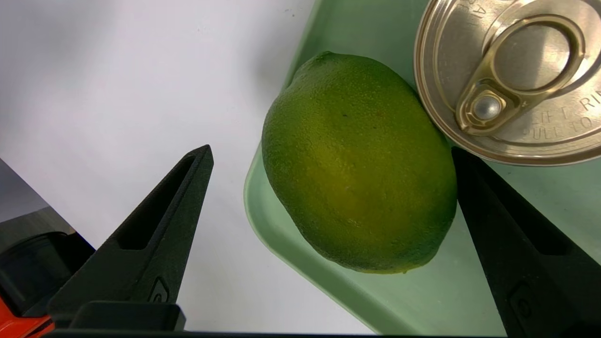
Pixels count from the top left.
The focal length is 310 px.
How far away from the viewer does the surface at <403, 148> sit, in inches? 3.3
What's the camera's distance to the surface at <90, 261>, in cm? 6.8
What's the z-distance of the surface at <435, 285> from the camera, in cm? 15.1
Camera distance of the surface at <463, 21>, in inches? 3.4
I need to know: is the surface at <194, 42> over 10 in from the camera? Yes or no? no
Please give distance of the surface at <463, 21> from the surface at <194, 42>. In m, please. 0.147
